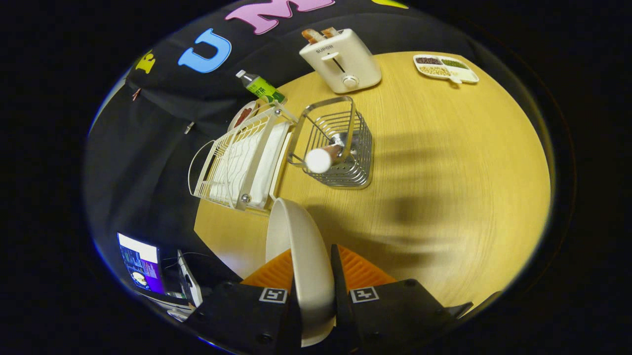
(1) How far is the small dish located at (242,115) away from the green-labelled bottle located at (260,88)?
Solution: About 276 mm
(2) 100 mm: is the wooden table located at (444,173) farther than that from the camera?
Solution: Yes
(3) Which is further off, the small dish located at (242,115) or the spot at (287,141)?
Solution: The small dish located at (242,115)
